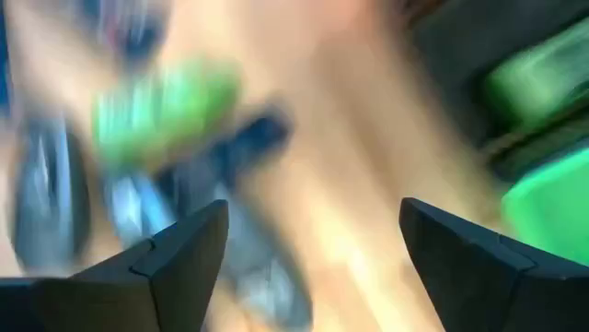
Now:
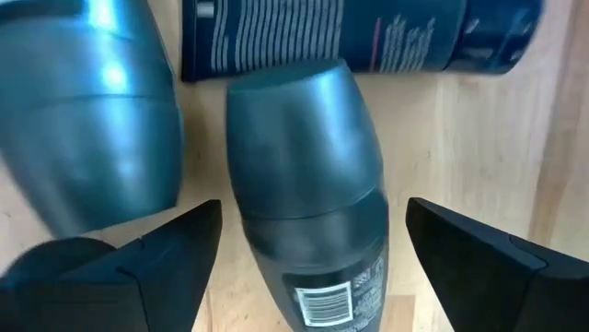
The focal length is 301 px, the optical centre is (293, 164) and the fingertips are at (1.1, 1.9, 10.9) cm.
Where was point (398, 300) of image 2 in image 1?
[336, 275]
